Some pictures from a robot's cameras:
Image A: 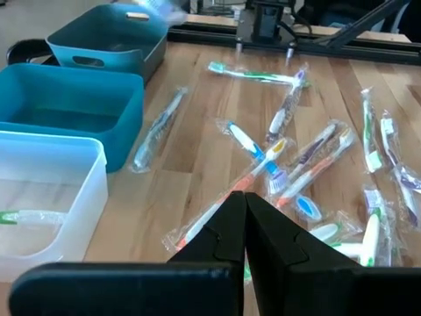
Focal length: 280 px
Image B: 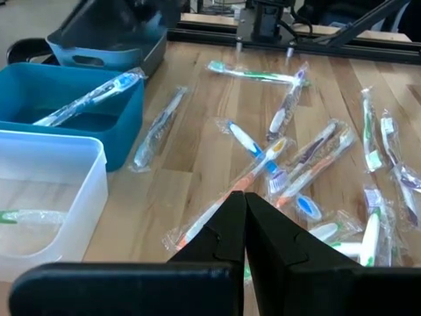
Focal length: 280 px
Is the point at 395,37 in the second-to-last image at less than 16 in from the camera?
No.
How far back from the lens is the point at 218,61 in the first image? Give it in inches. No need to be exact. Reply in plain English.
Looking through the camera, the point at 218,61 in the first image is about 22 in away.
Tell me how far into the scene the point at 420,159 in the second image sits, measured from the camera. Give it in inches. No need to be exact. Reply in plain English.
From the lens, the point at 420,159 in the second image is about 15 in away.
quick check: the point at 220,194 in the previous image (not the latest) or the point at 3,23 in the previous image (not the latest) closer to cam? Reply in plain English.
Comparing the point at 220,194 in the previous image (not the latest) with the point at 3,23 in the previous image (not the latest), the nearer to the camera is the point at 220,194 in the previous image (not the latest).
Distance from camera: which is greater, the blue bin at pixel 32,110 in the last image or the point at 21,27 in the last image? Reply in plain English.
Of the blue bin at pixel 32,110 in the last image and the point at 21,27 in the last image, the one sitting further away is the point at 21,27 in the last image.
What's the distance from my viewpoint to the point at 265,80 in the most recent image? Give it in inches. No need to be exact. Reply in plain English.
The point at 265,80 in the most recent image sits 21 in from the camera.
